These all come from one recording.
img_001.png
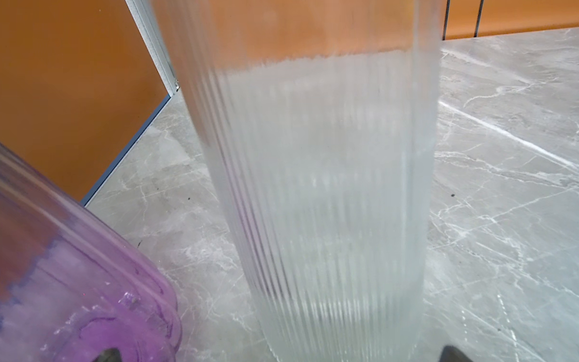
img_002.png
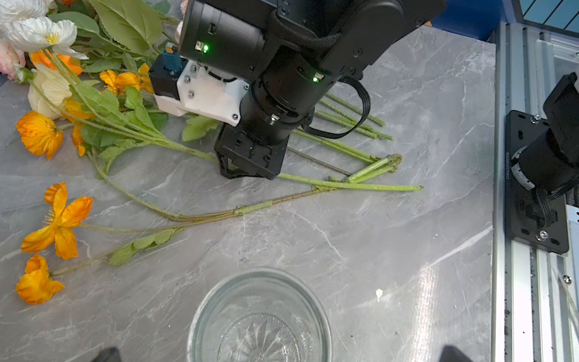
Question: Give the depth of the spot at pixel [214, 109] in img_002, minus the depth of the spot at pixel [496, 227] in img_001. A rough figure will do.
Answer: 12 centimetres

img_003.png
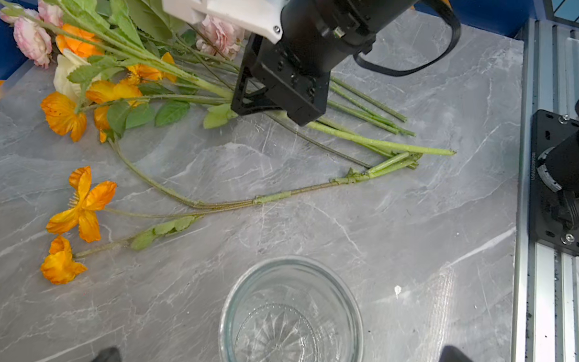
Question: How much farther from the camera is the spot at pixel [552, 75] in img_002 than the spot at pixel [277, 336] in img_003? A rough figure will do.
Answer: 22 centimetres

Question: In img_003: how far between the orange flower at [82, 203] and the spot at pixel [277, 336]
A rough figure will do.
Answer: ~23 centimetres

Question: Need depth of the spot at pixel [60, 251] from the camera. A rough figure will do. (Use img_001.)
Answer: ~12 centimetres

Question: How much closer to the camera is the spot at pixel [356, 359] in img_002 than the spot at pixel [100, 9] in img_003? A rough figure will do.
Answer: 8 centimetres

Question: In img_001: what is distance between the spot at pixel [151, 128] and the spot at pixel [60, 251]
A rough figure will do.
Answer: ~26 centimetres

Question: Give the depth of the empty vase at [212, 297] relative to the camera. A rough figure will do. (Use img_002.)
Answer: ~16 centimetres

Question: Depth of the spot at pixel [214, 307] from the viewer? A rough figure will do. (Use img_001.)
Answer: ~20 centimetres

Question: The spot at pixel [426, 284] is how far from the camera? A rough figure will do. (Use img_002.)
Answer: ~37 centimetres

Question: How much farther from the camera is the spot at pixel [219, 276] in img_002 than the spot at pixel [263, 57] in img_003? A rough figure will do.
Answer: 13 centimetres

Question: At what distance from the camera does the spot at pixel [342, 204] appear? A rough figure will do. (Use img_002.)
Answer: ~41 centimetres

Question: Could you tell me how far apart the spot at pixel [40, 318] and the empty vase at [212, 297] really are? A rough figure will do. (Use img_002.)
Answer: ~28 centimetres

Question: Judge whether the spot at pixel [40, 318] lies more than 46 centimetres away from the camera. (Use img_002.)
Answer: no

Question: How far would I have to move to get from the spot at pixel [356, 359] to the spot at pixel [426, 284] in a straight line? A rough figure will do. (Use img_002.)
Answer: ~12 centimetres

